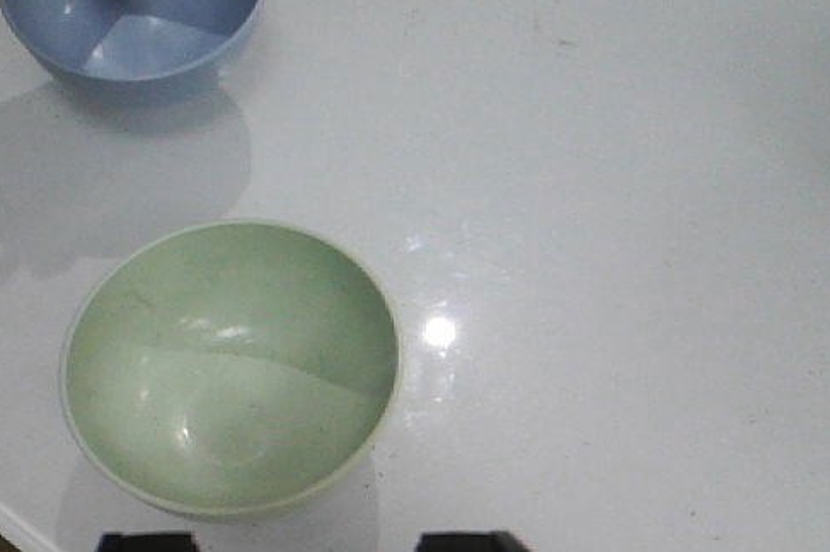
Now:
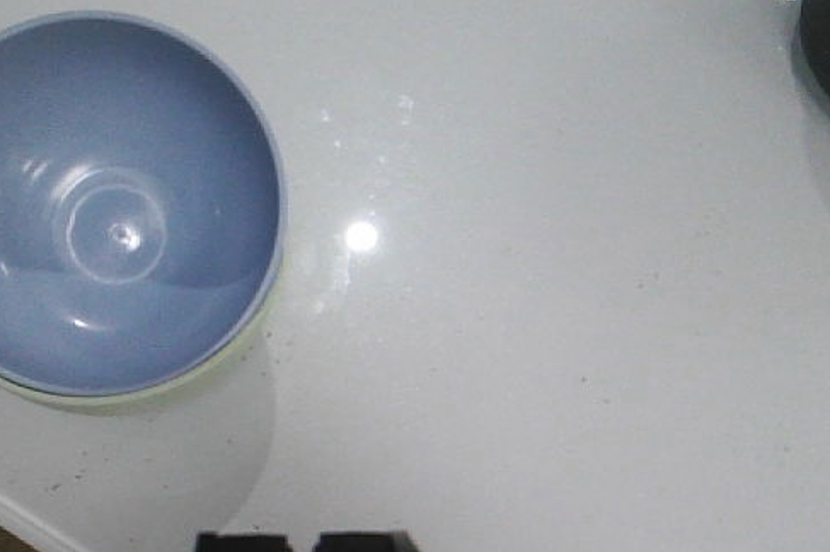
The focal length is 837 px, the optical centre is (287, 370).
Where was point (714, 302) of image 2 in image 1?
[823, 439]
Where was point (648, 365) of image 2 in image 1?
[756, 500]
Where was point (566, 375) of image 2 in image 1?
[671, 506]
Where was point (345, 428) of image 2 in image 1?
hidden
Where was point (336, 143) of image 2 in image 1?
[441, 266]
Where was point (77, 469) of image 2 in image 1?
out of view
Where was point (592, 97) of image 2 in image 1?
[694, 230]
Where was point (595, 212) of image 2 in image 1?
[699, 342]
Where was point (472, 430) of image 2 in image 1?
out of view
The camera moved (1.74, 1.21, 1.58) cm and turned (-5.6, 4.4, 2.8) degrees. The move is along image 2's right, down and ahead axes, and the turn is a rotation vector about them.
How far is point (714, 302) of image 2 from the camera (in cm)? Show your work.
Same point in image 1: (823, 439)
Lens distortion: small
With the camera's turn undone = (823, 439) rotated by (5.6, -4.4, -2.8) degrees = (736, 332)
Shift in y = 332 - 302 = 30 px
Pixels from centre = 332 - 370 = -38 px
Depth = (focal length * move down - pixels from centre * move ahead) / shift = (837 * 1.21 - (-38) * 1.58) / 30 = (1012.77 - (-60.04)) / 30 = 1072.81 / 30 = 35.8 cm
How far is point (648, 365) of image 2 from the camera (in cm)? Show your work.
Same point in image 1: (756, 500)
Lens distortion: small
With the camera's turn undone = (756, 500) rotated by (5.6, -4.4, -2.8) degrees = (675, 393)
Shift in y = 393 - 365 = 28 px
Pixels from centre = 393 - 370 = 23 px
Depth = (focal length * move down - pixels from centre * move ahead) / shift = (837 * 1.21 - 23 * 1.58) / 28 = (1012.77 - 36.34) / 28 = 976.43 / 28 = 34.9 cm
